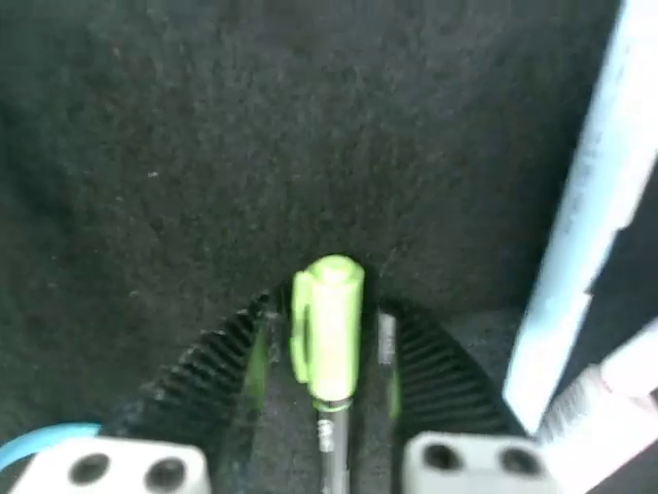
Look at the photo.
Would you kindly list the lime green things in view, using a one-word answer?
Pen
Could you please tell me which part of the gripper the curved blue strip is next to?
The curved blue strip is next to the white base of the left gripper finger.
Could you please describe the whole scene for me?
A gripper with two dark, ridged fingers on white bases is over a dark surface, with a lime green pen-like object between its fingers. A long, pale blue-white object is on the right, with a pinkish-white object near the lower right corner. A curved blue strip is visible at the lower left, and the image is somewhat blurry.
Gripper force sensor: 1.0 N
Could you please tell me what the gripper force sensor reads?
The gripper force sensor reads 1.0 N.
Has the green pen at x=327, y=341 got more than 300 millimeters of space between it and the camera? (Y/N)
N
